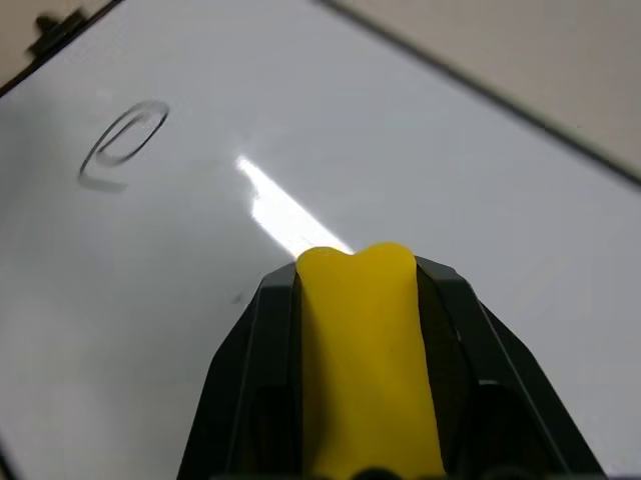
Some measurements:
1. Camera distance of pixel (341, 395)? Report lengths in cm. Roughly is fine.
8
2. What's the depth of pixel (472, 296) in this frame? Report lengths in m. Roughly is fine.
0.07
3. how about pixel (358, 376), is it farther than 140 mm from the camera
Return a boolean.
False
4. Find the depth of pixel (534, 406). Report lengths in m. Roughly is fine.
0.06
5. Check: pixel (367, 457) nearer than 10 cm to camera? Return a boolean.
True
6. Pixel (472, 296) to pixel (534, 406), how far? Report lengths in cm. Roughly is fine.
2
